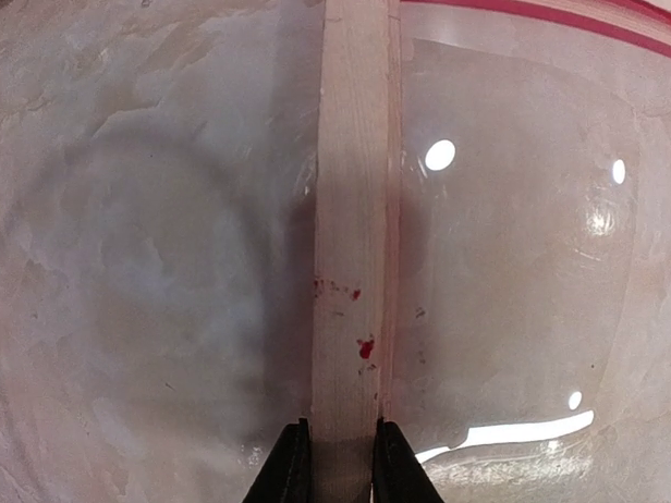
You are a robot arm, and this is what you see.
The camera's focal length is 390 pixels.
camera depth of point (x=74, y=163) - 4.1 inches
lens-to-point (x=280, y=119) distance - 3.9 inches
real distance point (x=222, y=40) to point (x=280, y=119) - 1.3 inches
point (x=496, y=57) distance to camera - 3.8 inches
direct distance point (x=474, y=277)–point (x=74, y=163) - 5.1 inches
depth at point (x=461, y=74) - 3.8 inches
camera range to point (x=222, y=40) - 3.9 inches
